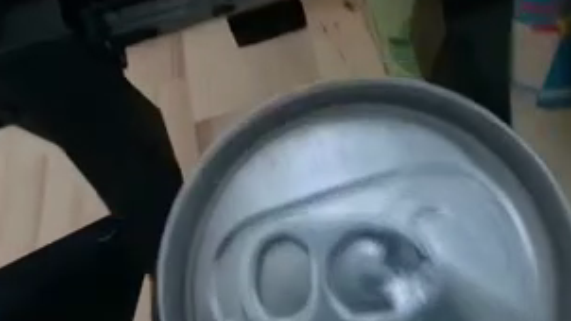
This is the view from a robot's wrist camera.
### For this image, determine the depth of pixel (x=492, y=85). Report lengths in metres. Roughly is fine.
0.13 metres

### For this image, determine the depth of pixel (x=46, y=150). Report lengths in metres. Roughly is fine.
0.45 metres

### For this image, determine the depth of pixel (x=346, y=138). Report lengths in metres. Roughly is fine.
0.09 metres

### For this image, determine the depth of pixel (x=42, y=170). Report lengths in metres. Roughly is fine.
0.44 metres

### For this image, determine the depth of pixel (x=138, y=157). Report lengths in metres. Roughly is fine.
0.14 metres

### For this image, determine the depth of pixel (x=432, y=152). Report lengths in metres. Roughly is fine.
0.09 metres

